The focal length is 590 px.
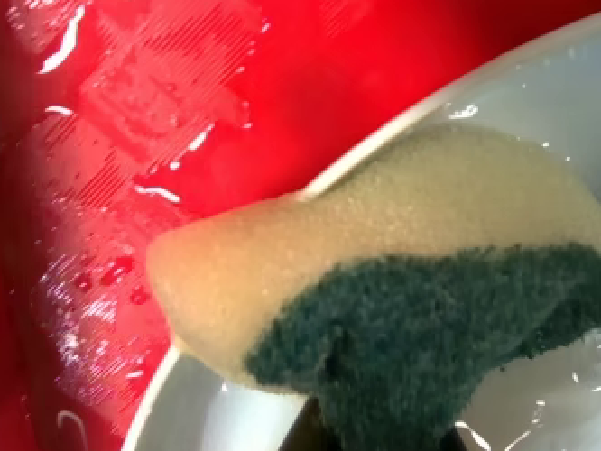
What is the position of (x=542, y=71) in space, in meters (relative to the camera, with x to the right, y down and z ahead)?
(0.033, -0.021, 0.076)

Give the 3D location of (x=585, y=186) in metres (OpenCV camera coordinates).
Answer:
(0.043, -0.006, 0.084)

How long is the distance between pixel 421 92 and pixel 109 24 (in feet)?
0.136

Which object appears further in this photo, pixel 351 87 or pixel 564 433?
pixel 564 433

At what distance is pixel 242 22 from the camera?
0.076 meters

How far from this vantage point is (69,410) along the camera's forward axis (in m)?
0.102

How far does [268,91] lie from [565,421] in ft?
0.265

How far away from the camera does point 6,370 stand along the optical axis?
0.321 ft

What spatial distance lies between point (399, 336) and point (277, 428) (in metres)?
0.040

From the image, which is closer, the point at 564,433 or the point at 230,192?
the point at 230,192

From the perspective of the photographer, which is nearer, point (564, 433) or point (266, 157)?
point (266, 157)

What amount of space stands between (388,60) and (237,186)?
0.091 ft

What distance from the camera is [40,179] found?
0.086 m

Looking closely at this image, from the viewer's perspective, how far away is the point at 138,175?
0.280 feet

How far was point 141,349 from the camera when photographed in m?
0.097

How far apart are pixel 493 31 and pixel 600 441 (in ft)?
0.266

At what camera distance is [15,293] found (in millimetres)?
93

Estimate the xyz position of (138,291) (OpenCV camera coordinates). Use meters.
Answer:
(-0.024, 0.010, 0.092)

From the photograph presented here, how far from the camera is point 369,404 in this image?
7.2 cm

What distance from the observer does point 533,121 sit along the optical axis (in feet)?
0.264
